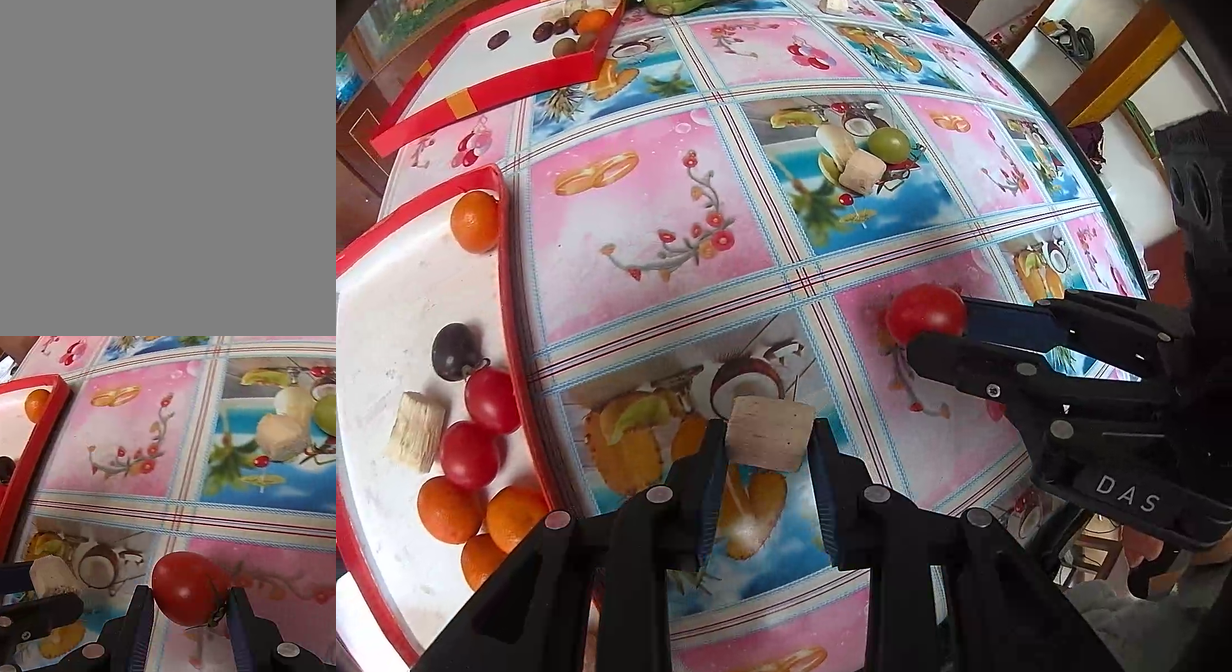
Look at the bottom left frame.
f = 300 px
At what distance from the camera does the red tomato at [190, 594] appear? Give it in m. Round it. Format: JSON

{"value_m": 0.11}

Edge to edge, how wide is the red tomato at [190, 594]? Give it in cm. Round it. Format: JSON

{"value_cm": 3}

